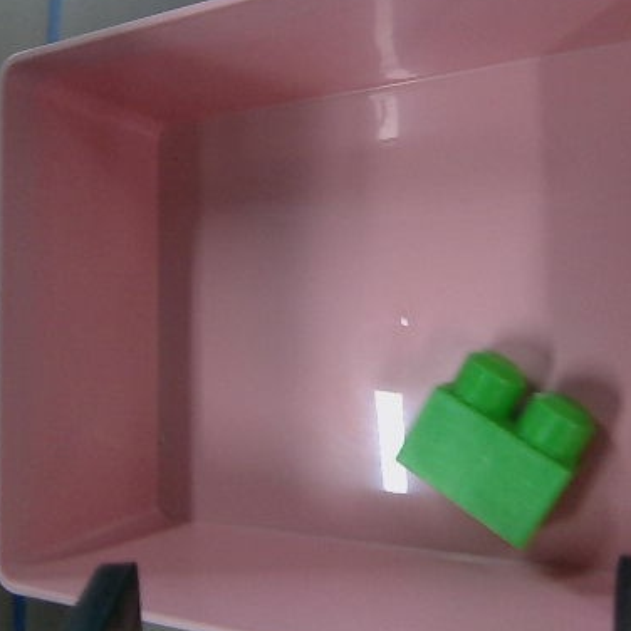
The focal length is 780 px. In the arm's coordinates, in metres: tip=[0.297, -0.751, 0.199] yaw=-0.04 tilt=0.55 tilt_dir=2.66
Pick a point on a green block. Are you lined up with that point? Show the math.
Green block: pixel (500, 465)
Spot straight below the gripper: (553, 482)
Offset right in the image ~ -0.020 m
Offset up in the image ~ 0.005 m
Image right, in the arm's axes = (cos(yaw), sin(yaw)) = (cos(-0.04), sin(-0.04)) = (0.999, -0.040)
Image up, in the arm's axes = (-sin(yaw), cos(yaw)) = (0.040, 0.999)
Move = offset right * image right + offset up * image up = -0.020 * (0.999, -0.040) + 0.005 * (0.040, 0.999) = (-0.020, 0.006) m
Target = tip + move = (0.297, -0.751) + (-0.020, 0.006) = (0.277, -0.745) m
Distance to move = sqrt((-0.020)**2 + 0.006**2) = 0.021 m
Lined up (within 0.02 m)? 0.021 >= 0.02, so no
